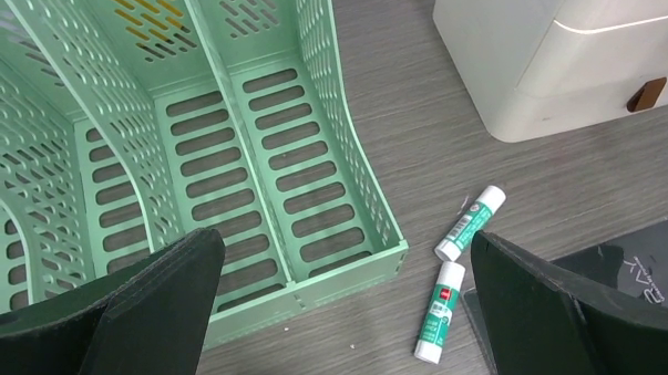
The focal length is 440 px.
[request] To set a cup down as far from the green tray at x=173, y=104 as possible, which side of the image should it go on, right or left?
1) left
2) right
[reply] 2)
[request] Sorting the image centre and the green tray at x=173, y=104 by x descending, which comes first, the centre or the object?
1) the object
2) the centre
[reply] 2)
